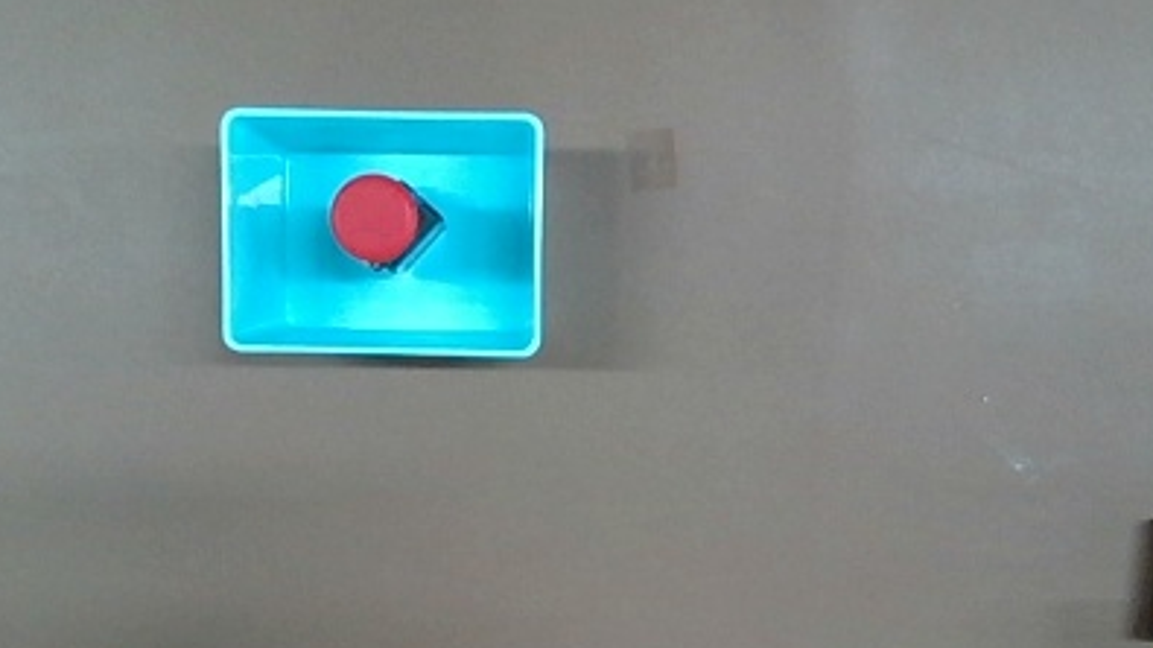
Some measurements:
The width across the button at <372, 220> works out to 4.2 cm.
Of the box at <488, 267> and the button at <372, 220>, the shallower in depth is the button.
